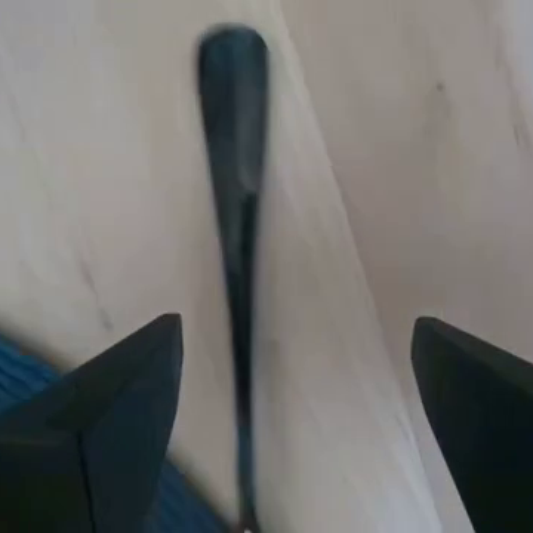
The gap between the jaw tips and the thin dark metal utensil at (231, 59) is about 8 centimetres.
